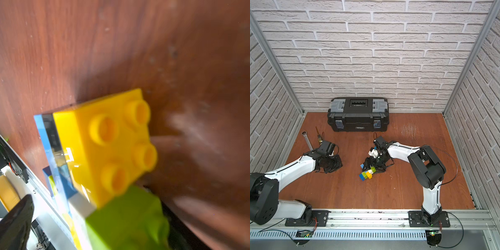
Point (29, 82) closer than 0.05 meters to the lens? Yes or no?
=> No.
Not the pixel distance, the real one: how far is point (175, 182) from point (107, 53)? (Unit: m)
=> Approx. 0.072 meters.
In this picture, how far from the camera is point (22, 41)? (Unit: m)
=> Approx. 0.094 meters.
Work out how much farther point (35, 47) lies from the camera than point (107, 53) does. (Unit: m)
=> Approx. 0.022 meters.
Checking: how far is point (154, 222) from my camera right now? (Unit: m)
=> Approx. 0.068 meters.
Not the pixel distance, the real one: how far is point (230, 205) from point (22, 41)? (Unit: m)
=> Approx. 0.157 meters.
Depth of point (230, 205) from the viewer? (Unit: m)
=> Approx. 0.074 meters.
